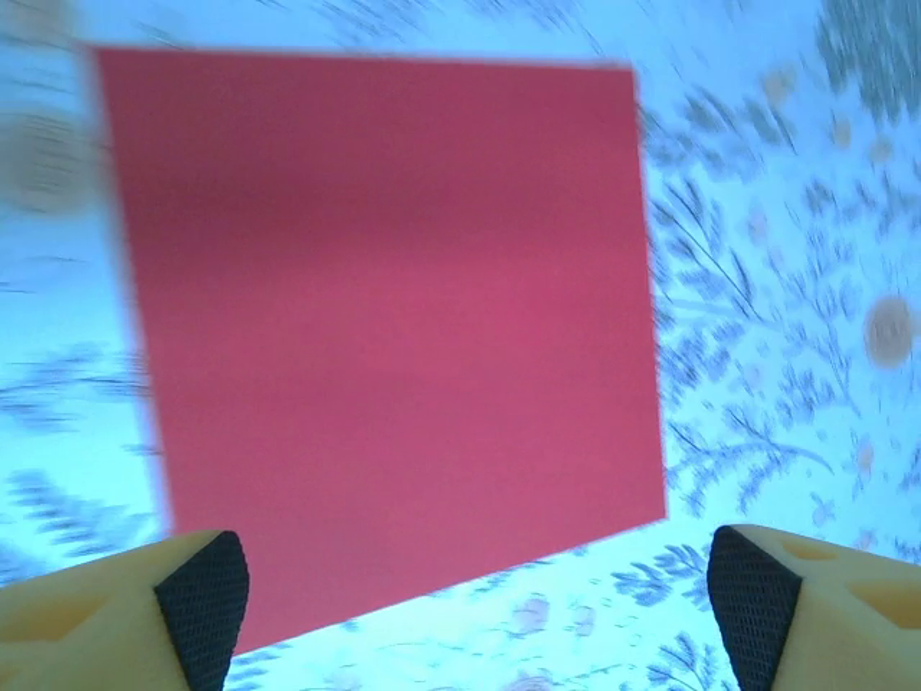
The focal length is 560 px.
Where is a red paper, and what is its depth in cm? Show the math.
Location: (389, 252)
Edge pixels: (364, 59), (447, 584)
Size in pixels = sqrt((447 - 364)^2 + (584 - 59)^2) = 532 px
True size ≈ 18.7 cm
Distance = focal length * true size / size in pixels = 560 * 18.7 / 532 = 19.7 cm
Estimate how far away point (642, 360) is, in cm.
23.4
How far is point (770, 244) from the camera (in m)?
0.255
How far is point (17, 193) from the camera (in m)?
0.153
